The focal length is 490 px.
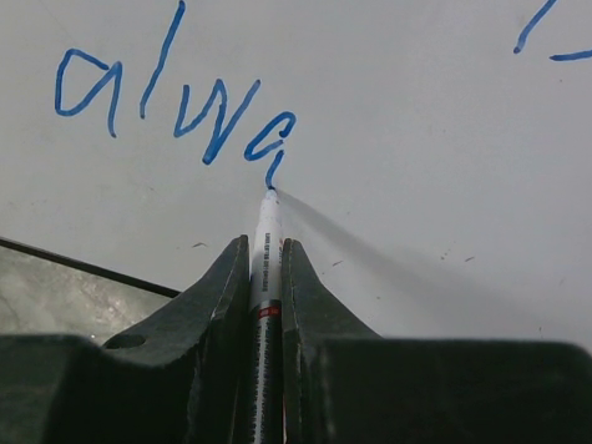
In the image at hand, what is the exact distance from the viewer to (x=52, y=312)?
0.29 metres

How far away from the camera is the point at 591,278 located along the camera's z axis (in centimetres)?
21.2

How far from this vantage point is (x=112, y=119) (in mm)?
197

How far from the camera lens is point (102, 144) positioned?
0.20 metres

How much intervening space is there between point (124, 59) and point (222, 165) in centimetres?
5.6

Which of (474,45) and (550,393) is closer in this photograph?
(550,393)

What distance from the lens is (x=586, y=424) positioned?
0.108 feet

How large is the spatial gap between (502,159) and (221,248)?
126mm

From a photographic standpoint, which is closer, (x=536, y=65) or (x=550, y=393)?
(x=550, y=393)

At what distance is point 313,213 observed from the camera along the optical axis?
21.1 centimetres

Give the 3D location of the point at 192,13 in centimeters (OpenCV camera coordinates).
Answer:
(-3.7, -7.4, 16.8)

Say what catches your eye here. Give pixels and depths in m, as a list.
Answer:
- white marker [266,270]: 0.135 m

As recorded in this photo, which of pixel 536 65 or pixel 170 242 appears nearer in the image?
pixel 536 65

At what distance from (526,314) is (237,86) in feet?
0.54

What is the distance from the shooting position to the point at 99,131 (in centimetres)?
20.1

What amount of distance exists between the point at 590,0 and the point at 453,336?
0.500 feet

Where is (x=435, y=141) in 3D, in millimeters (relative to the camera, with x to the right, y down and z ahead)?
(53, -31, 185)

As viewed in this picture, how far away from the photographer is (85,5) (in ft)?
0.56
